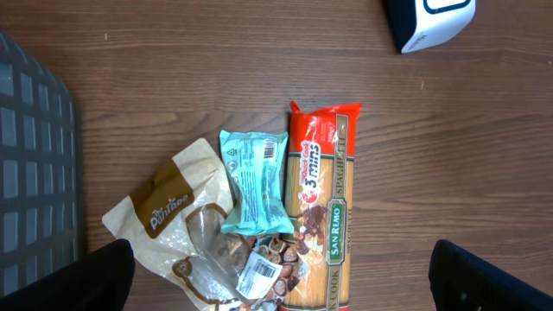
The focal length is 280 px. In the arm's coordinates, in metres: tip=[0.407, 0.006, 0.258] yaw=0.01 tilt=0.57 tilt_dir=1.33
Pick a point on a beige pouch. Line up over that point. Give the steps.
Beige pouch: at (164, 212)
Where the gripper would land: (244, 205)
Error right in the image ≈ -0.089 m
Error up in the image ≈ -0.008 m
Image right, in the arm's axes = (cos(yaw), sin(yaw)) = (cos(0.01), sin(0.01)) = (1.000, 0.010)
Image up, in the arm's axes = (-sin(yaw), cos(yaw)) = (-0.010, 1.000)
Move = error right × image right + error up × image up = -0.089 × (1.000, 0.010) + (-0.008) × (-0.010, 1.000) = (-0.089, -0.009) m
Target = tip + move = (0.407, 0.006) + (-0.089, -0.009) = (0.318, -0.003) m
Length of the move = √((-0.089)² + (-0.009)²) = 0.089 m
Lined up before the move (within 0.02 m)? 0.089 ≥ 0.02, so no
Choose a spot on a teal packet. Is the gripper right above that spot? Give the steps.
Teal packet: at (251, 180)
Where the gripper would land: (244, 205)
Error right in the image ≈ 0.007 m
Error up in the image ≈ 0.028 m
Image right, in the arm's axes = (cos(yaw), sin(yaw)) = (cos(0.01), sin(0.01)) = (1.000, 0.010)
Image up, in the arm's axes = (-sin(yaw), cos(yaw)) = (-0.010, 1.000)
Move = error right × image right + error up × image up = 0.007 × (1.000, 0.010) + 0.028 × (-0.010, 1.000) = (0.007, 0.028) m
Target = tip + move = (0.407, 0.006) + (0.007, 0.028) = (0.414, 0.034) m
Length of the move = √(0.007² + 0.028²) = 0.029 m
Lined up (within 0.02 m)? 0.029 ≥ 0.02, so no
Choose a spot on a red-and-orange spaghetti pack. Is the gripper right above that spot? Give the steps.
Red-and-orange spaghetti pack: at (324, 207)
Where the gripper would land: (244, 205)
Error right in the image ≈ 0.094 m
Error up in the image ≈ -0.003 m
Image right, in the arm's axes = (cos(yaw), sin(yaw)) = (cos(0.01), sin(0.01)) = (1.000, 0.010)
Image up, in the arm's axes = (-sin(yaw), cos(yaw)) = (-0.010, 1.000)
Move = error right × image right + error up × image up = 0.094 × (1.000, 0.010) + (-0.003) × (-0.010, 1.000) = (0.094, -0.002) m
Target = tip + move = (0.407, 0.006) + (0.094, -0.002) = (0.501, 0.004) m
Length of the move = √(0.094² + (-0.002)²) = 0.094 m
Lined up (within 0.02 m)? 0.094 ≥ 0.02, so no
